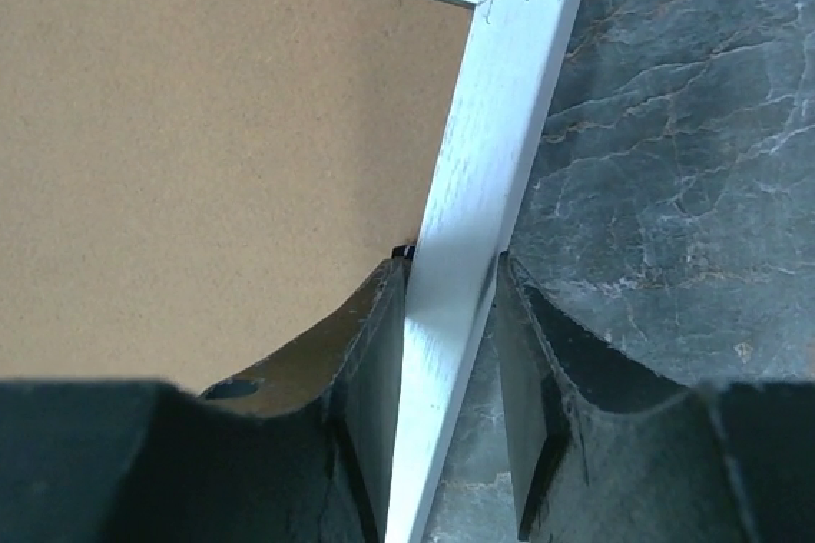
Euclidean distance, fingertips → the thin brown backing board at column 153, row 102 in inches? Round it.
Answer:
4
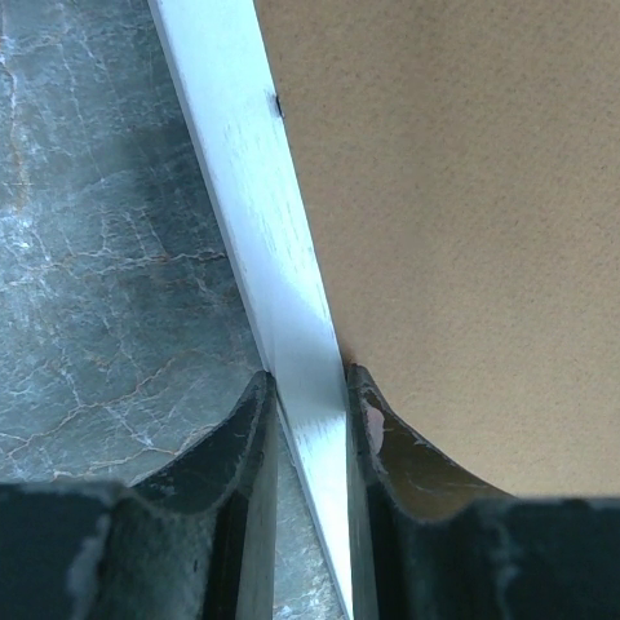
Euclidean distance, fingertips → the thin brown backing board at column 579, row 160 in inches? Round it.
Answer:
4
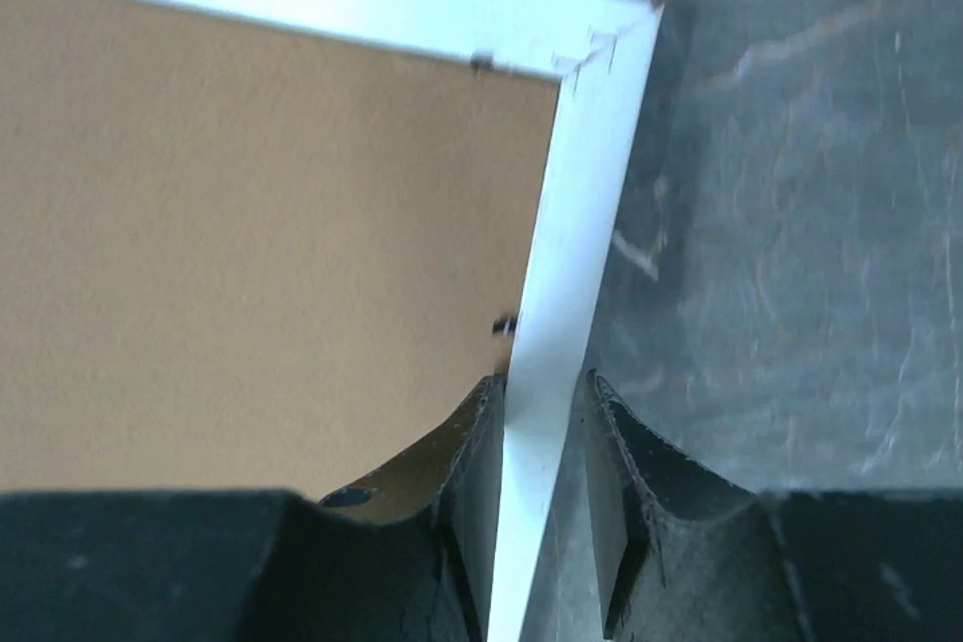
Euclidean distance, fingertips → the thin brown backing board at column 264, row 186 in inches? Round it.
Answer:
4
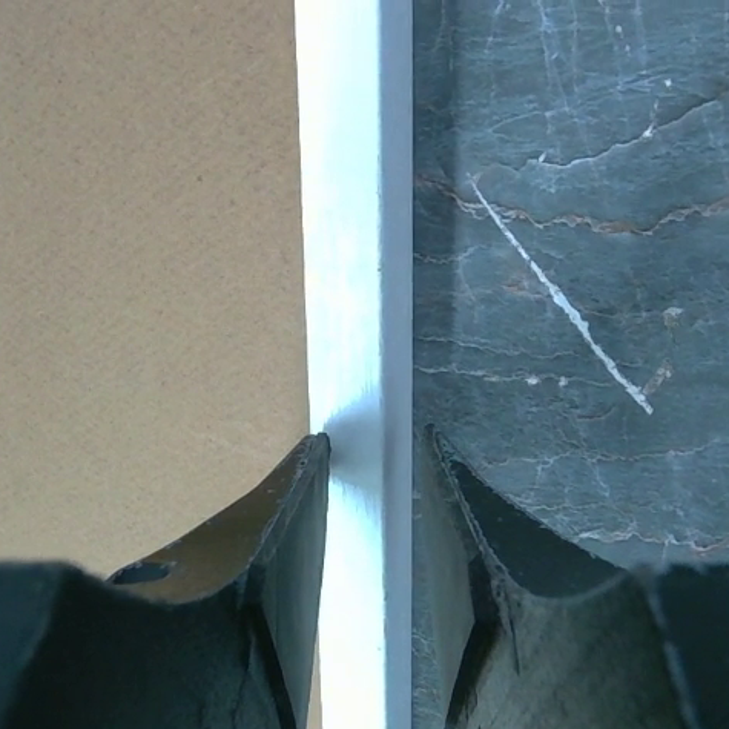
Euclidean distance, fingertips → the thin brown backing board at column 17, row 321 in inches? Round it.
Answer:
4
